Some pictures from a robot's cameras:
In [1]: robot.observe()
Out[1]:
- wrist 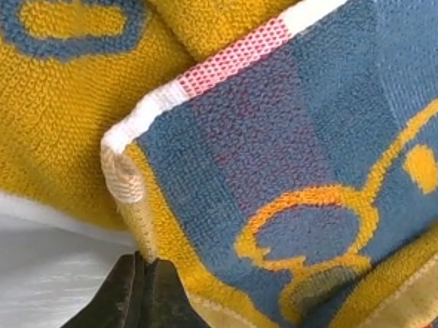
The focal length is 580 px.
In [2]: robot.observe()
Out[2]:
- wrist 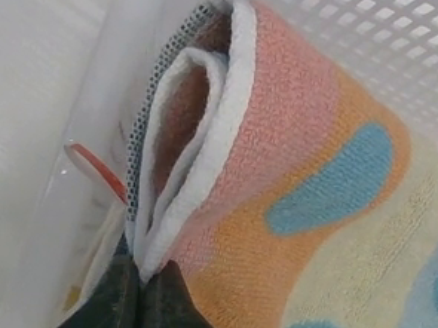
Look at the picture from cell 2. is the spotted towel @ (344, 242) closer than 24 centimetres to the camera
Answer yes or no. yes
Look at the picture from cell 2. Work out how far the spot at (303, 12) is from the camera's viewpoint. approx. 28.1 centimetres
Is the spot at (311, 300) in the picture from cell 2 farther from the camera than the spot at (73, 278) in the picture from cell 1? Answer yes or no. yes
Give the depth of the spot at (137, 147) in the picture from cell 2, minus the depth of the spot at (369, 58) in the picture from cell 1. -2.3 centimetres
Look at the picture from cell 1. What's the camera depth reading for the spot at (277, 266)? approx. 18.2 centimetres
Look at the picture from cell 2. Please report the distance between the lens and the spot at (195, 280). approx. 14.5 centimetres
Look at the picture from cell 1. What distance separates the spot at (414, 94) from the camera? approx. 17.7 centimetres
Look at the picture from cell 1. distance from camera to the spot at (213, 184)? approx. 15.3 centimetres
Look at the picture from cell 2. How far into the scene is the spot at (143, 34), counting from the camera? approx. 20.9 centimetres
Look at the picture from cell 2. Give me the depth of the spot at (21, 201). approx. 29.2 centimetres
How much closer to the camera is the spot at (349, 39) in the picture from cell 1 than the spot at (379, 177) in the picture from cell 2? 2.6 centimetres
